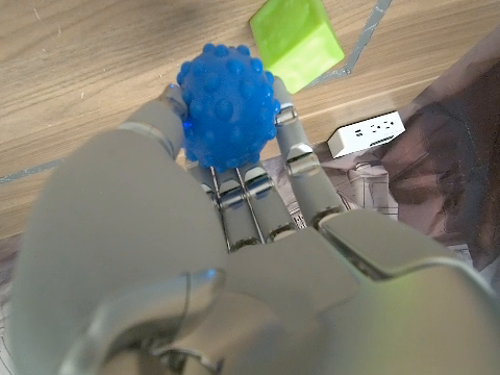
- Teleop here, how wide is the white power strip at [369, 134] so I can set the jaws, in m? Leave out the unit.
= 0.059
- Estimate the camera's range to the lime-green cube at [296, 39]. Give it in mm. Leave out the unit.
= 178
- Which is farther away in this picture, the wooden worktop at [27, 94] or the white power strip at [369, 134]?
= white power strip
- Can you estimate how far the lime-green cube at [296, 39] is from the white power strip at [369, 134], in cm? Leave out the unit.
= 41.8
